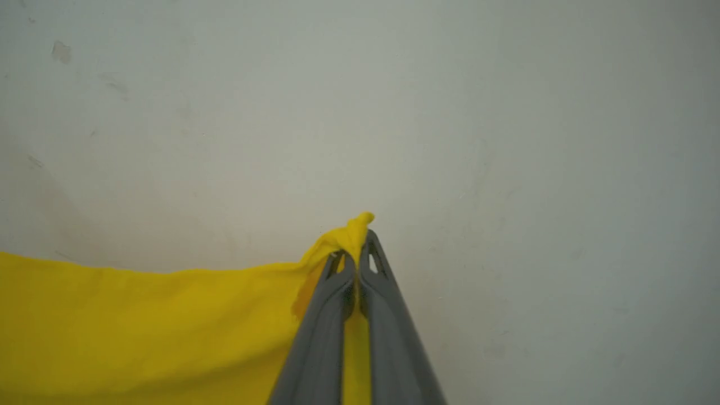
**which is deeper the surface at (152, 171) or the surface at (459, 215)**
the surface at (152, 171)

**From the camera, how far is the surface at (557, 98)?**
233 mm

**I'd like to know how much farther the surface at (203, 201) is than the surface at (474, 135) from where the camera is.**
46 mm

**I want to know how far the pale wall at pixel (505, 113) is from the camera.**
240 mm

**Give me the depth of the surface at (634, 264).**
271 mm

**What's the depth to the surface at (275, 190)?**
271 mm

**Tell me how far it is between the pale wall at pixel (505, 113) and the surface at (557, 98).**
44 mm

